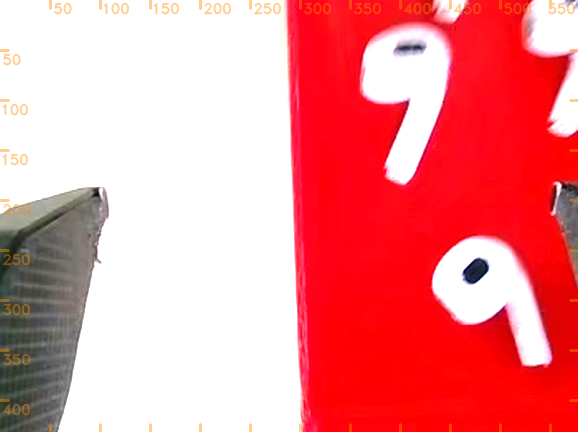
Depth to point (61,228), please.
8.3 cm
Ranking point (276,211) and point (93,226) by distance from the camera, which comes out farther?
point (276,211)
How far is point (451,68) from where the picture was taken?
16.6 cm
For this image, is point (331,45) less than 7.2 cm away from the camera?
no
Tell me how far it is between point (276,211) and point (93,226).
7.5 cm
